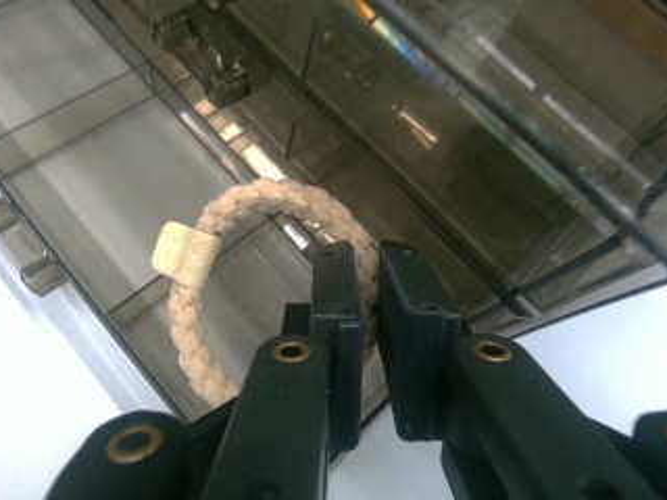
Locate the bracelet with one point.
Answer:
[217, 223]

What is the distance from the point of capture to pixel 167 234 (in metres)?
0.094

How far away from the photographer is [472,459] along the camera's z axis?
0.064 meters

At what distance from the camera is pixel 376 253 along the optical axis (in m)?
0.094

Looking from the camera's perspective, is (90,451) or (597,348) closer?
(90,451)

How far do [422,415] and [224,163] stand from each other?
0.131 meters

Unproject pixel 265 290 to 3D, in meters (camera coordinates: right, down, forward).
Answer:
(-0.024, 0.014, 0.161)

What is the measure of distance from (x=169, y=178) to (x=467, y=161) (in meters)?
0.120

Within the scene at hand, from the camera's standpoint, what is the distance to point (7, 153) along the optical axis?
0.160 meters

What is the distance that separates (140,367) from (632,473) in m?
0.134

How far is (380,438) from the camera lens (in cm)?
15.1

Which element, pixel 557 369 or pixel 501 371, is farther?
pixel 557 369

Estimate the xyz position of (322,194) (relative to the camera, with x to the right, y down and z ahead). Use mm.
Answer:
(-2, -11, 91)

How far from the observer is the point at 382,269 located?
0.294ft

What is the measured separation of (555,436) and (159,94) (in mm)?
181

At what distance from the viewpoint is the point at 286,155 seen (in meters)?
0.140

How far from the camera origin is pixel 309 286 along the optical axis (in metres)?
0.164

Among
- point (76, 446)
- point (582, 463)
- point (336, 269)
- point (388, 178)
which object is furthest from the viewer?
point (76, 446)
